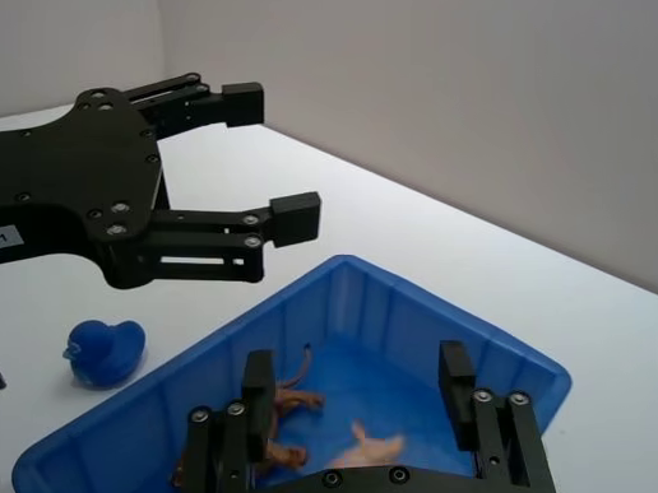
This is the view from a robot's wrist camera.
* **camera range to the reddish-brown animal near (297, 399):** 0.328 metres
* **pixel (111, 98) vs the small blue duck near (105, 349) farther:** The small blue duck near (105, 349)
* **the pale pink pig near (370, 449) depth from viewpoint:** 0.311 metres
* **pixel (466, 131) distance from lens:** 0.543 metres
